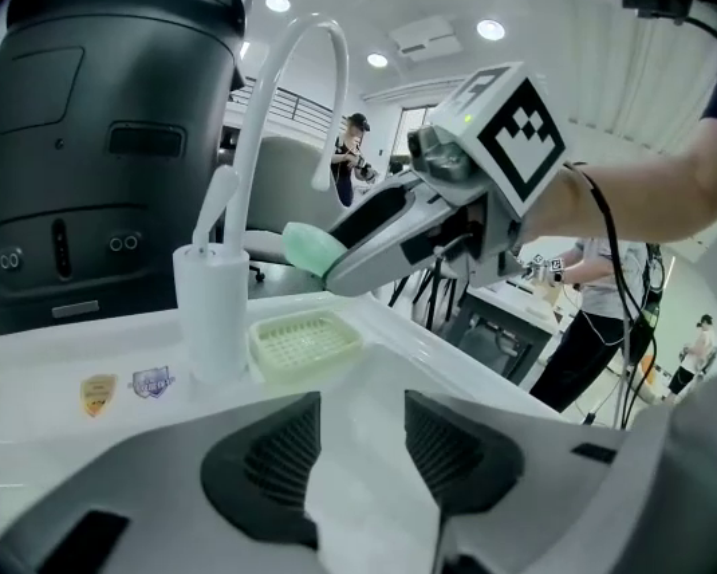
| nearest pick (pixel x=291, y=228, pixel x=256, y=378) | pixel x=291, y=228 |
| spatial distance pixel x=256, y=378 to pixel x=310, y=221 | 55.7 centimetres |
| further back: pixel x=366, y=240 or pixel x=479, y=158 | pixel x=366, y=240 |
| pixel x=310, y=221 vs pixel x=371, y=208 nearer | pixel x=371, y=208 |
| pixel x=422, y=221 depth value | 11.1 centimetres |
